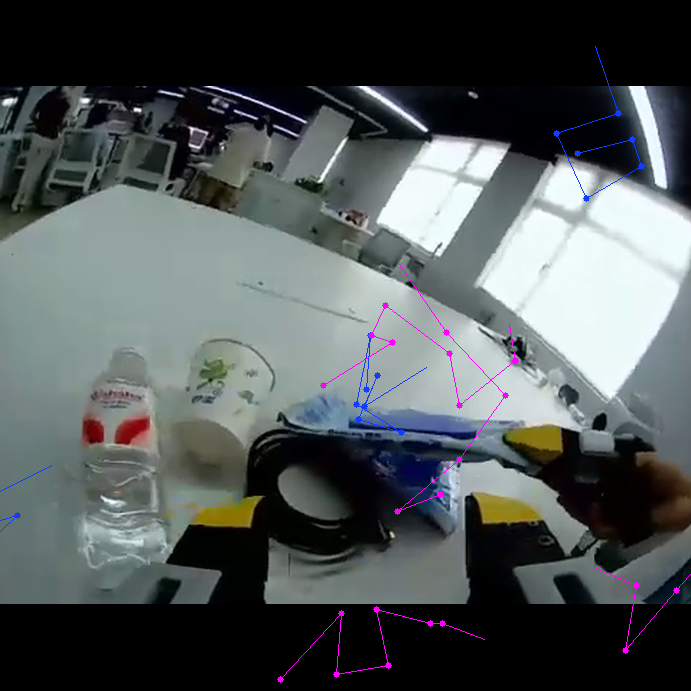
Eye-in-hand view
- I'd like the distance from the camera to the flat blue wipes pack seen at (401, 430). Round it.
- 23cm
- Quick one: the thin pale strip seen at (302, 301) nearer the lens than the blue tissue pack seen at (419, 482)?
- Nope
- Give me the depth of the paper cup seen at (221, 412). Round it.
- 18cm
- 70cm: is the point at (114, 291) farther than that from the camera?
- Nope
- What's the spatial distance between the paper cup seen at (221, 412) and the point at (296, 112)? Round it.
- 652cm
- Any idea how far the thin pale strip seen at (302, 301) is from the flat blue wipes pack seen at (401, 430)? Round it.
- 39cm
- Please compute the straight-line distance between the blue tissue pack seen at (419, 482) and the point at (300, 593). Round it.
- 16cm
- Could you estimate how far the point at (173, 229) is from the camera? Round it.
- 57cm
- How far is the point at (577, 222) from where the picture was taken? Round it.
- 202cm
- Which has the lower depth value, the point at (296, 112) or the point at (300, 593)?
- The point at (300, 593)
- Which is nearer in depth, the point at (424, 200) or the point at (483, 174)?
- The point at (483, 174)
